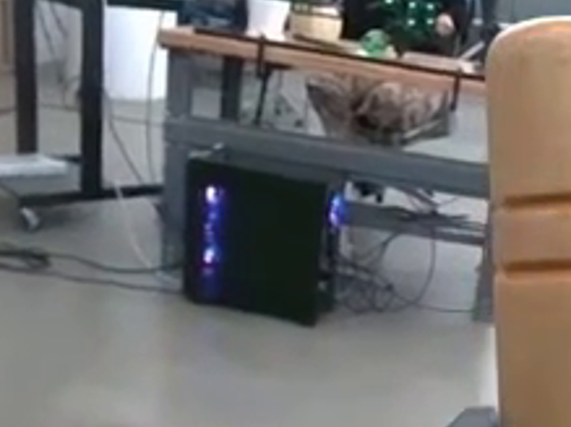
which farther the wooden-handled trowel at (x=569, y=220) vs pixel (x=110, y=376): pixel (x=110, y=376)
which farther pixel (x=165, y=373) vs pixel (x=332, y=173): pixel (x=332, y=173)
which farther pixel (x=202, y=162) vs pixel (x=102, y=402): pixel (x=202, y=162)
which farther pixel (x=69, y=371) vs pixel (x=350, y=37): pixel (x=350, y=37)
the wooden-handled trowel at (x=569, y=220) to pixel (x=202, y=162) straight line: 9.3 feet
